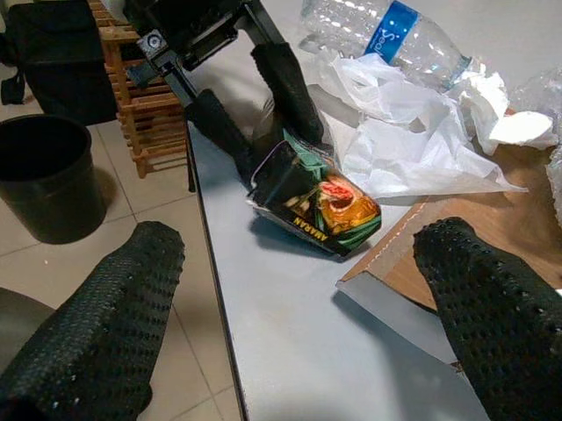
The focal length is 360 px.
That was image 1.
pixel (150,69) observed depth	18.6 cm
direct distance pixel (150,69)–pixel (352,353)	16.9 cm
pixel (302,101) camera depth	18.2 cm
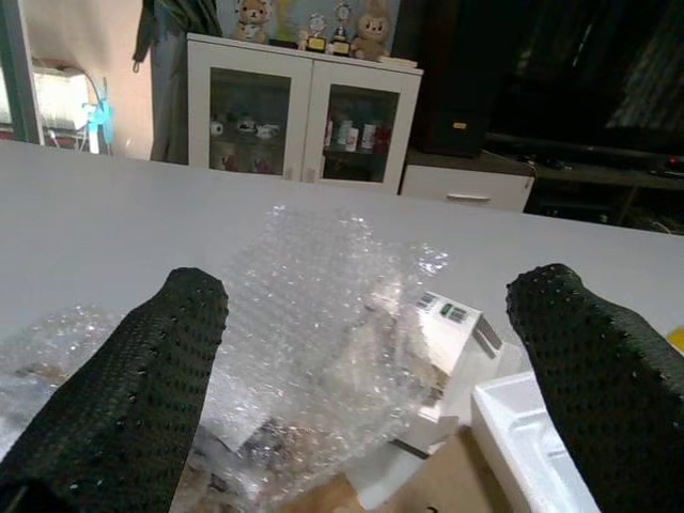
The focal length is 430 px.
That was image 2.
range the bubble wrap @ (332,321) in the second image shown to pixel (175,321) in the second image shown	14.5 cm
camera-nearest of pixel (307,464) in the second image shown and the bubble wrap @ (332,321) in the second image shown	pixel (307,464) in the second image shown
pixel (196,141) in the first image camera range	19.5 cm
